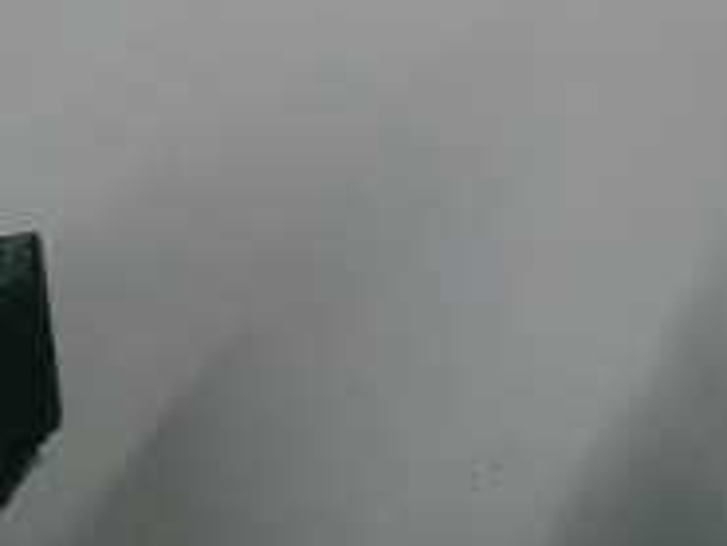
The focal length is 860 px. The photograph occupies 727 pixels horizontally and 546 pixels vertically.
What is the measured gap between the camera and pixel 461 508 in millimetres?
115

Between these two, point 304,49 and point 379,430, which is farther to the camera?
point 304,49

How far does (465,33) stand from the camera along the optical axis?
5.94 inches

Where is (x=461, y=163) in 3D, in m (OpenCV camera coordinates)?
(0.016, -0.018, 0.139)

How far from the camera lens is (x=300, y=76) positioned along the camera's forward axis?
0.478 ft

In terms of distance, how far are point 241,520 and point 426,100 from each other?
2.90 inches

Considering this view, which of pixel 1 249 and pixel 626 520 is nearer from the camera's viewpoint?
pixel 1 249

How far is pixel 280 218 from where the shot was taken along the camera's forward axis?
0.438 feet

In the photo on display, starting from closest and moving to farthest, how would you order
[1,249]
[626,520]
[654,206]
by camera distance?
[1,249]
[626,520]
[654,206]

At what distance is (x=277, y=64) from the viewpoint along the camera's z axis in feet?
0.481

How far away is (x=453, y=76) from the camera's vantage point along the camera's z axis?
0.481ft

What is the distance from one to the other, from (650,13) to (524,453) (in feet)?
0.287

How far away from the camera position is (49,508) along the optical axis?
11.4cm

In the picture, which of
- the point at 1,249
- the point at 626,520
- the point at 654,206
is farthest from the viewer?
the point at 654,206

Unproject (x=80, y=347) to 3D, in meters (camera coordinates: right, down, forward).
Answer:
(-0.040, 0.010, 0.123)

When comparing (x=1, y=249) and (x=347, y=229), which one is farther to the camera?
(x=347, y=229)

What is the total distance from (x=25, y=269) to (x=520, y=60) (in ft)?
0.319

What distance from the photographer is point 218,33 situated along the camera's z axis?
0.149m

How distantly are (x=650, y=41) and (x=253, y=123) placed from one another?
0.074 m

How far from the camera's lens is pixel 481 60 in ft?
0.487

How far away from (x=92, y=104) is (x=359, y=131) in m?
0.045

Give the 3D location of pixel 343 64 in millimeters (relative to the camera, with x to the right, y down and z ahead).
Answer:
(-3, -36, 147)

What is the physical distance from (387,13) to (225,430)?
0.262ft
